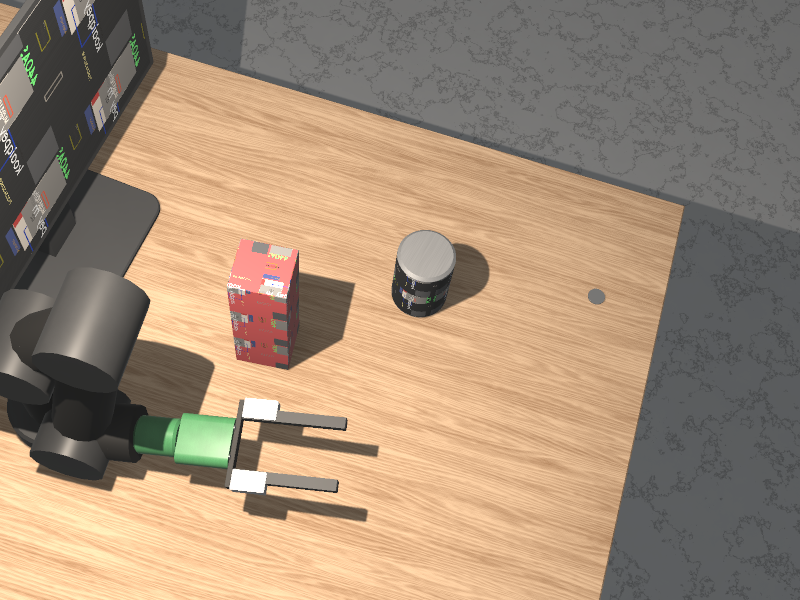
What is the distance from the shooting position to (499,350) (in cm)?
144.9

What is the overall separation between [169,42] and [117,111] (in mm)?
1372

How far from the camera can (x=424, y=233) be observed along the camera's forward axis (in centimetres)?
139.1

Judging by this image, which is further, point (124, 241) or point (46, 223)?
point (124, 241)

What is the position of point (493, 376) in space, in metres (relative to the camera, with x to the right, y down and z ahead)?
(0.121, 0.099, 1.432)

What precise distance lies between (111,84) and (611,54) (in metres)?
1.737

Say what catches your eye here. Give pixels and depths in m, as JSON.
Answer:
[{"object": "can", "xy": [423, 273], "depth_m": 1.366}]

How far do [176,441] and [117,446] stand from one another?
0.216ft

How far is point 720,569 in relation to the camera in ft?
7.433

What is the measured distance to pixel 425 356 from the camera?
1437 millimetres

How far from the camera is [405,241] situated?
1.384 m

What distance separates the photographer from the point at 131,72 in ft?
4.724

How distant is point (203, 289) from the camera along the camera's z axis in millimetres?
1454

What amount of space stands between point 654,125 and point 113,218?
1.654m

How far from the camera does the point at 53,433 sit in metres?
1.249

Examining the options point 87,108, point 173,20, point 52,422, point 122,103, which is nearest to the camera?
point 52,422

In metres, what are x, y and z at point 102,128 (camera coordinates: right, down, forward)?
(-0.380, -0.219, 1.416)

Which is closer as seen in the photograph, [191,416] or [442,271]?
[191,416]
